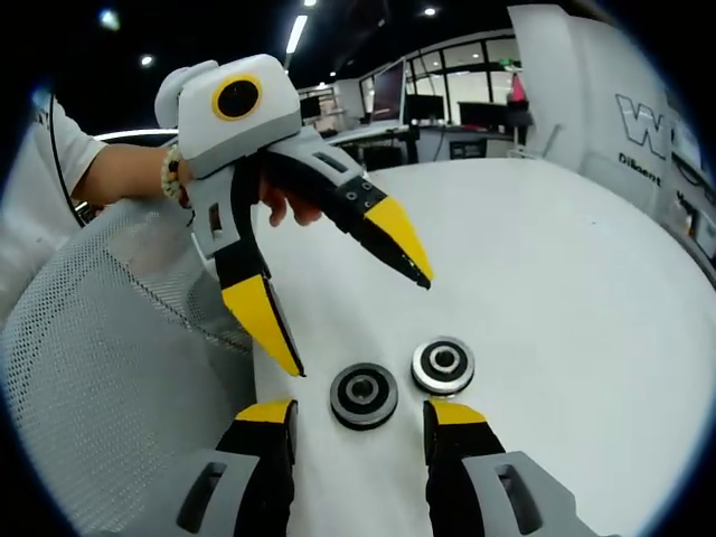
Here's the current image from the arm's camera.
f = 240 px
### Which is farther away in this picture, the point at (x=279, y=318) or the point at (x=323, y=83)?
The point at (x=323, y=83)

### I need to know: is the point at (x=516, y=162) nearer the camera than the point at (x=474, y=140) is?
Yes

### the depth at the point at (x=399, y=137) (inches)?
Roughly 24.9 inches

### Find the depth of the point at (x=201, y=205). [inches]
Roughly 4.1 inches

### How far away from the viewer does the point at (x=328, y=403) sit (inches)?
Roughly 5.8 inches

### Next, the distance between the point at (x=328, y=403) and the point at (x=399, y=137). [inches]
Roughly 29.3 inches

